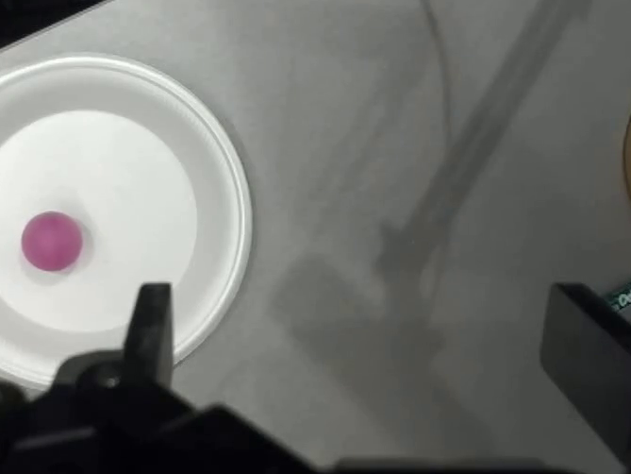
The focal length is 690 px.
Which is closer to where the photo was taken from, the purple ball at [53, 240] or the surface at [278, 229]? The purple ball at [53, 240]
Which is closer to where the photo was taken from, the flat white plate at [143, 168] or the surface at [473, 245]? The flat white plate at [143, 168]
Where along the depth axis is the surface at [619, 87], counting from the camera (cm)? 60.8 cm
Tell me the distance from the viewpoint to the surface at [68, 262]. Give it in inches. 17.1 in
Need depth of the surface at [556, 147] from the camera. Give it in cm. 59.3 cm
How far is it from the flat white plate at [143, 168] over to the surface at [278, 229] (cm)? 11.0 cm
